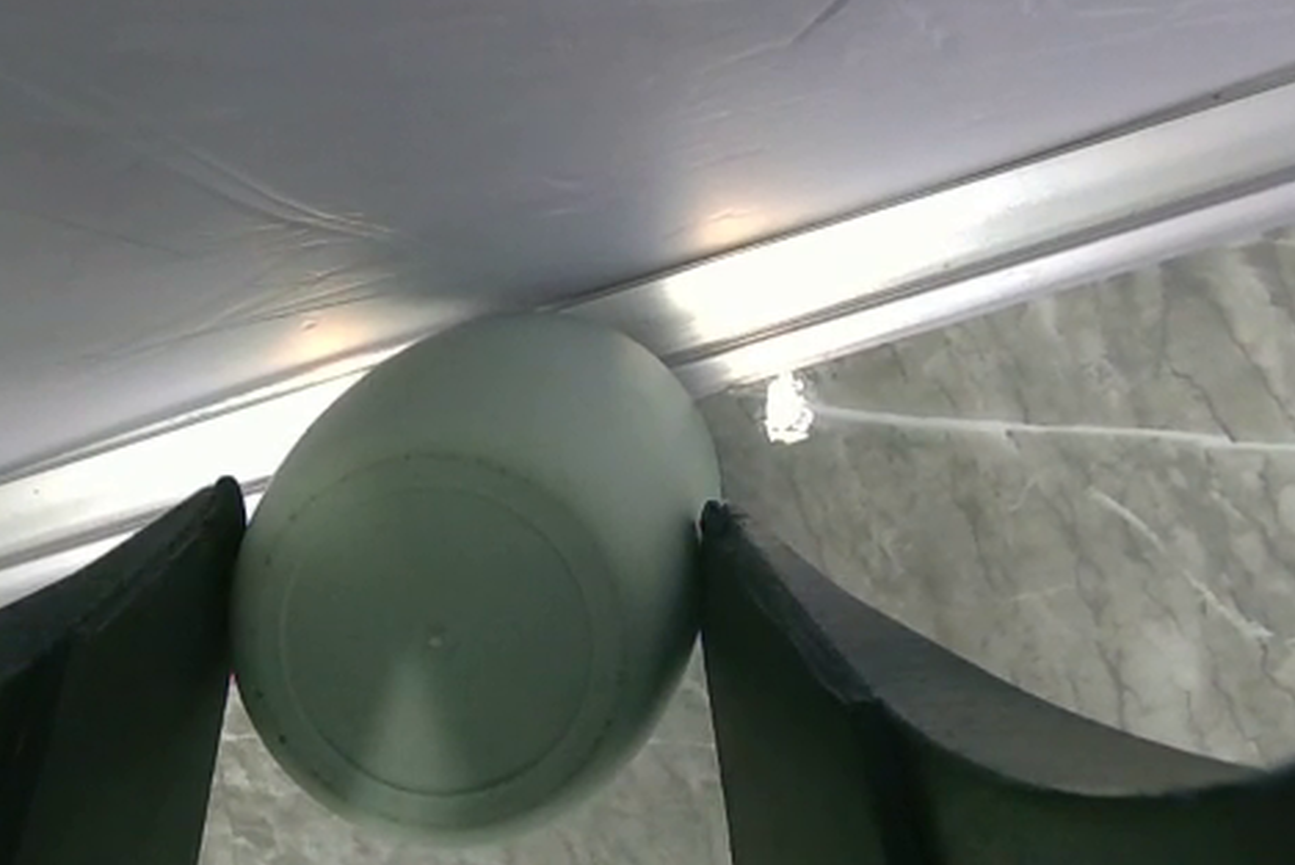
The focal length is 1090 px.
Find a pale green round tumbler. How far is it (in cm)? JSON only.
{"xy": [476, 537], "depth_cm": 12.3}
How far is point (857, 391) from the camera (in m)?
0.223
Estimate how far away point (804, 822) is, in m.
0.094
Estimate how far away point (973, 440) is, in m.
0.221
